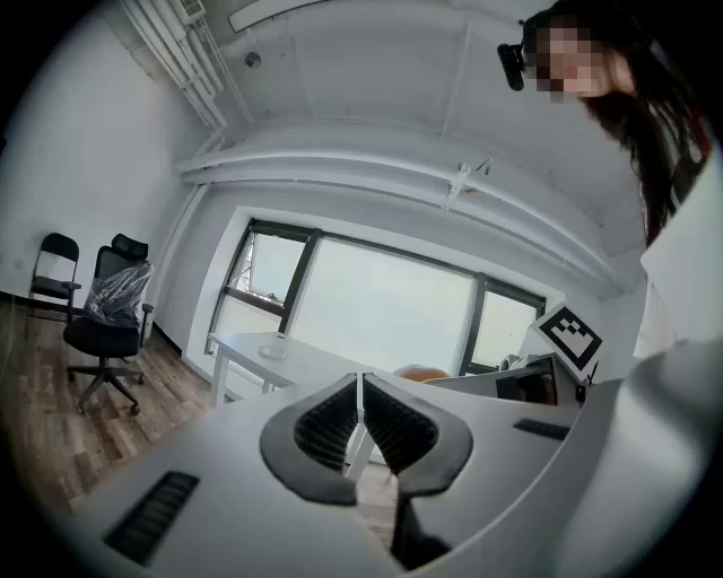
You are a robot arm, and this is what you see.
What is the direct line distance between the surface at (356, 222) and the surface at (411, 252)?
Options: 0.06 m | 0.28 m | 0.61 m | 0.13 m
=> 0.61 m
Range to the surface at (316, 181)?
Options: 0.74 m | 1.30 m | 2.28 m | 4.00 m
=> 1.30 m
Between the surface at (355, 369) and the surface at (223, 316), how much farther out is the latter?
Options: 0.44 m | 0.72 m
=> 0.72 m
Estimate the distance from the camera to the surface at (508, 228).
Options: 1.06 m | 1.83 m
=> 1.06 m
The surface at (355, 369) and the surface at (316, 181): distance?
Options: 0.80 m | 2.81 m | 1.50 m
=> 1.50 m
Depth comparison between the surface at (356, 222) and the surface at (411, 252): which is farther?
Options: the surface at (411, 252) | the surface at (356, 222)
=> the surface at (411, 252)
